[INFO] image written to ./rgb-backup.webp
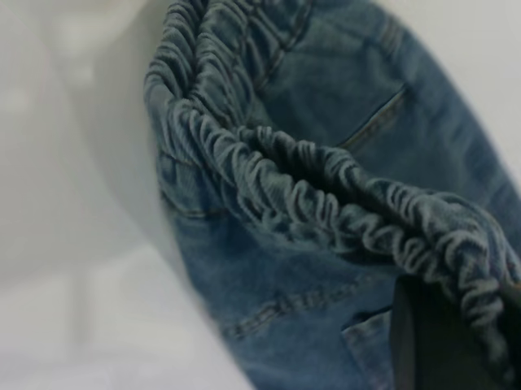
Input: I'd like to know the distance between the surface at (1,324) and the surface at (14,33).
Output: Estimated: 15.8 cm.
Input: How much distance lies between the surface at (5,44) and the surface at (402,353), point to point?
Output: About 24.0 cm.
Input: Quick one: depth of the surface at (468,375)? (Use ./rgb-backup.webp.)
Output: I'd estimate 8.5 cm.
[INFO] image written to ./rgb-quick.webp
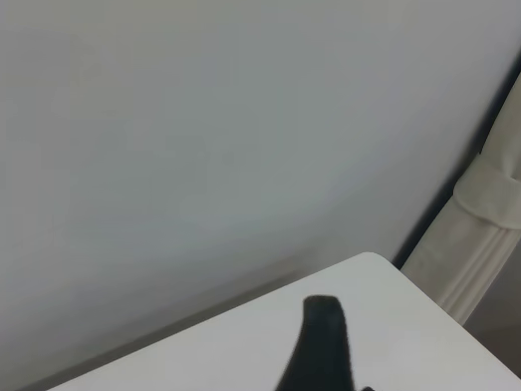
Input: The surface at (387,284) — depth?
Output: It's 85.1 cm away.
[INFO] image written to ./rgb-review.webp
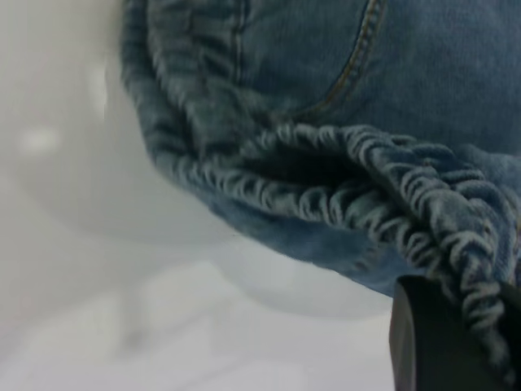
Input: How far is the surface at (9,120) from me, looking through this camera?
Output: It's 26.7 cm away.
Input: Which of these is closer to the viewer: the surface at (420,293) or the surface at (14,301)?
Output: Going with the surface at (420,293).
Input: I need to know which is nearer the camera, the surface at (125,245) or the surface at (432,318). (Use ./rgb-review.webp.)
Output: The surface at (432,318) is closest.
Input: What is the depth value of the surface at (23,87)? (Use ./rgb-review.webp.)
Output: Close to 26.6 cm.
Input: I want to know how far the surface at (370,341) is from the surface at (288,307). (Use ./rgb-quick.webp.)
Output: Roughly 10.9 cm.
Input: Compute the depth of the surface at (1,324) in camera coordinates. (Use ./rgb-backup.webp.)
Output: It's 28.2 cm away.
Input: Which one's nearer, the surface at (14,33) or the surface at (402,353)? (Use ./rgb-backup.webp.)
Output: Should be the surface at (402,353).
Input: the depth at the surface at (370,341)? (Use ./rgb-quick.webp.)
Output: Somewhere near 74.7 cm.
